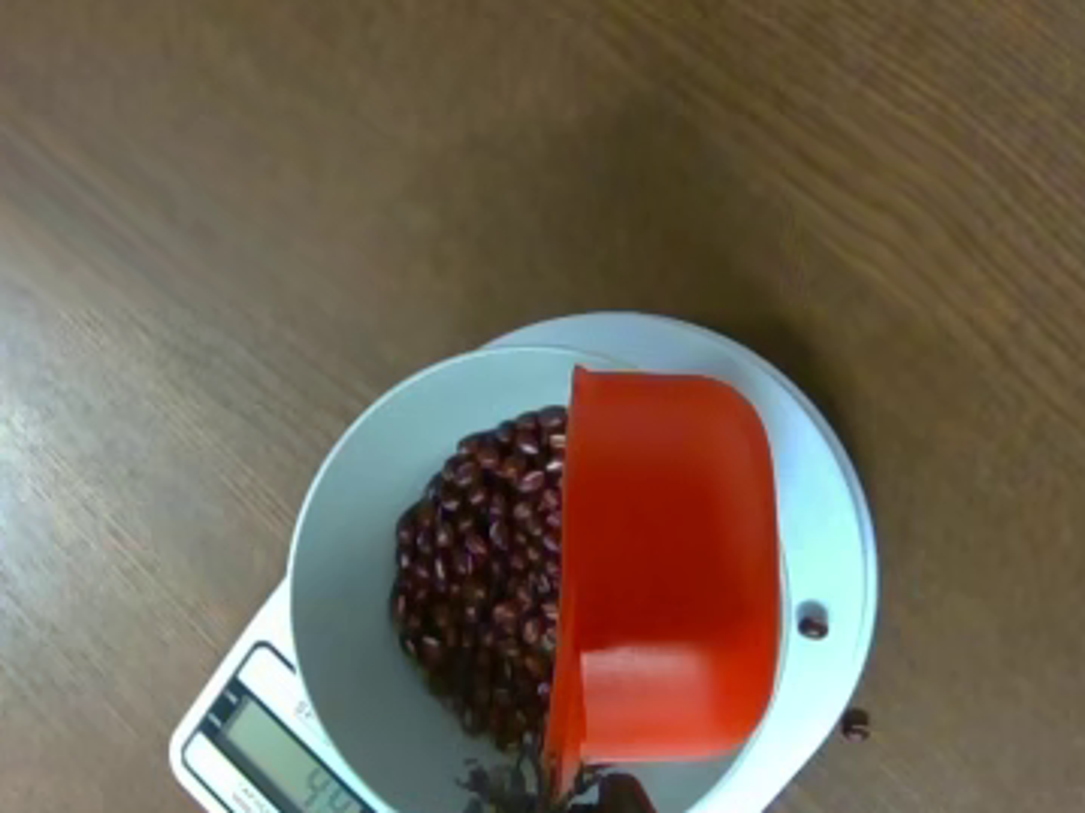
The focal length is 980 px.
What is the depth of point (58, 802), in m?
0.35
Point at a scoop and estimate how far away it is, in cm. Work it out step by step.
Location: (669, 551)
Opposite edges: (657, 760), (685, 374)
Size in the image = sqrt((685 - 657)^2 + (760 - 374)^2) = 387 px
Physical size ≈ 5.0 cm
Distance from the camera = focal length * physical size / size in the image = 980 * 5.0 / 387 = 12.7 cm
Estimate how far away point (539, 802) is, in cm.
8.4
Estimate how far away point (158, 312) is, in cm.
34.6
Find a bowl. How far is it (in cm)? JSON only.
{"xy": [394, 735], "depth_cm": 24.8}
